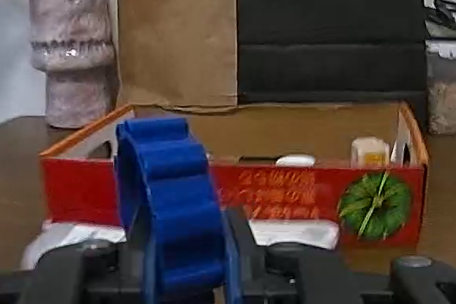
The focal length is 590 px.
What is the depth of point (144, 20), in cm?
90.0
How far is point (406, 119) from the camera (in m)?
0.586
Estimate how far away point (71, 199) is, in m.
0.506
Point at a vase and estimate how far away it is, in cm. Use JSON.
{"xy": [72, 41], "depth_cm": 87.5}
